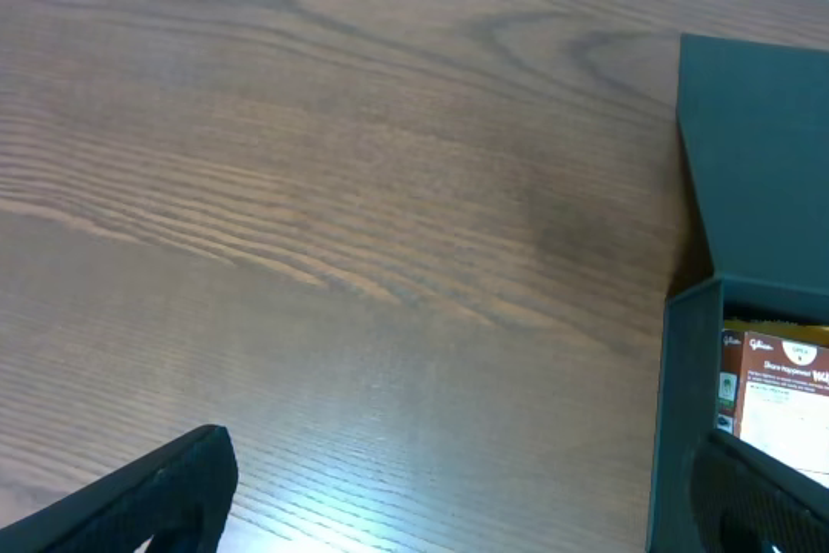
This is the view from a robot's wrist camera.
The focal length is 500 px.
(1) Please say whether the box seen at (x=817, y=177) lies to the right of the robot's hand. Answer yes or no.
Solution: yes
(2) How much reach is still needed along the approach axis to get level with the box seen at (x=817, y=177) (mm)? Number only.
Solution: 287
